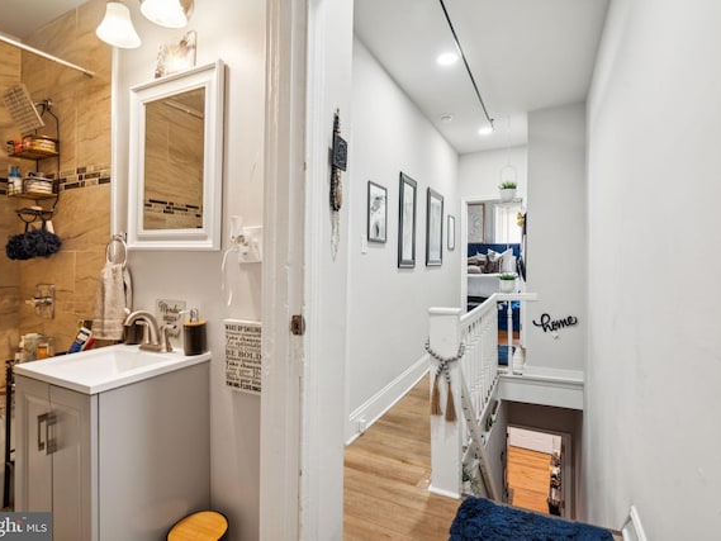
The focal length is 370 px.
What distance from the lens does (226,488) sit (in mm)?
1489

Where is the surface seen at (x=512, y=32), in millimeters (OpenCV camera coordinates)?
(1056, -1651, 2529)

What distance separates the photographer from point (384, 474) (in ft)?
6.90

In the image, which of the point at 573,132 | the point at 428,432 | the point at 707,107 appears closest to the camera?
the point at 707,107

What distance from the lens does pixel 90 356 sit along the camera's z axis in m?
1.61

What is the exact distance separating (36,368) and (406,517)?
1.68m

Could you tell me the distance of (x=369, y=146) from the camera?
2685mm

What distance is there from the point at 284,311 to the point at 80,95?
1.77 metres

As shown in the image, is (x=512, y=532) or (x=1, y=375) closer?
(x=512, y=532)

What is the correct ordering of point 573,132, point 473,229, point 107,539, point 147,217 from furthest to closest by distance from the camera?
point 473,229
point 573,132
point 147,217
point 107,539

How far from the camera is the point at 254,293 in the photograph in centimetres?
143

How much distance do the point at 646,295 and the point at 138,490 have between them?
195 cm

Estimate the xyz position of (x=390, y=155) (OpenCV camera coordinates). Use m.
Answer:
(0.26, -0.96, 3.07)

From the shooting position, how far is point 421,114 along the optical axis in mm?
3830

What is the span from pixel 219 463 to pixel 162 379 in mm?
424

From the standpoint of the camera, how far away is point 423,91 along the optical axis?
3409 mm

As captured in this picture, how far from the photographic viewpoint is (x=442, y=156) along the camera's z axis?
4556 mm

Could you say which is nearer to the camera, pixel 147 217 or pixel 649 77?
pixel 649 77

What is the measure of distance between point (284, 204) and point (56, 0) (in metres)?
1.99

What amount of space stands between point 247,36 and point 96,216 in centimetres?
114

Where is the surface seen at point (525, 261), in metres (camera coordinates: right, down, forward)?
(1.74, -0.09, 3.84)

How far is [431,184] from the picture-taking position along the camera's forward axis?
13.6 ft
